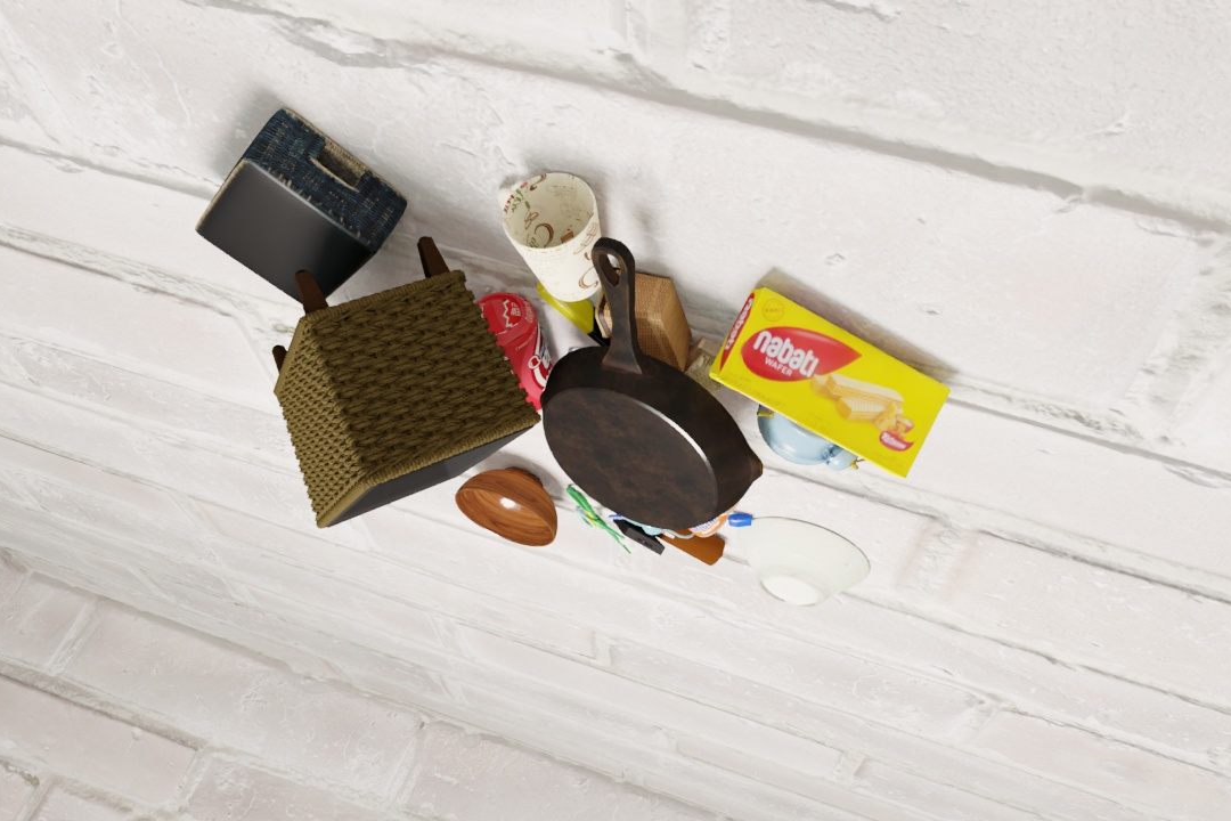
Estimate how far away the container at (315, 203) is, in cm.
102.8
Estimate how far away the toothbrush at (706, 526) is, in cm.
133.5
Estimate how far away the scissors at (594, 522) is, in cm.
143.3
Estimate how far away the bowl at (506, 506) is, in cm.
143.3
